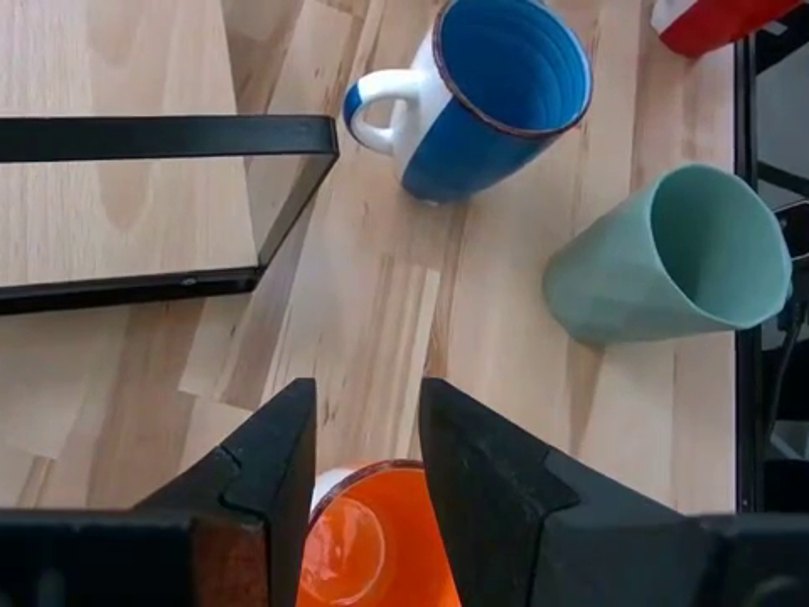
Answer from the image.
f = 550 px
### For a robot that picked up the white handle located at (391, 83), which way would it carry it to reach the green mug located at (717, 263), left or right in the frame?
right

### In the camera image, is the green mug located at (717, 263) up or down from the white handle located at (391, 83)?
down

